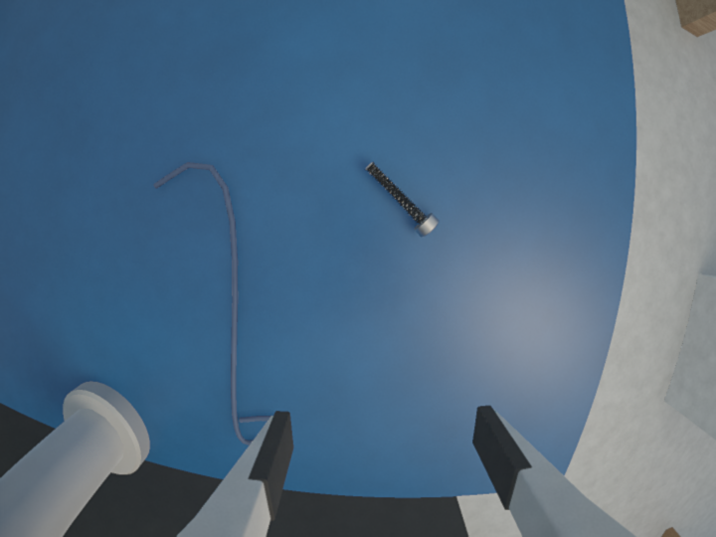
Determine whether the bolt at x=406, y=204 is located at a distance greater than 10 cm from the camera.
yes
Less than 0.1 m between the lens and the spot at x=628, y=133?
no
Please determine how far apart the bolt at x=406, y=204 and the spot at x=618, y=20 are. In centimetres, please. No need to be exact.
It's about 24 cm.
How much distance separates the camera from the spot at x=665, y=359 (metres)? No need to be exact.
That's 1.03 m.
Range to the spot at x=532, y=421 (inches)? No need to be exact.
Its depth is about 10 in.
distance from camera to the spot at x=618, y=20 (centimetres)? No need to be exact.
It's 19 cm away.
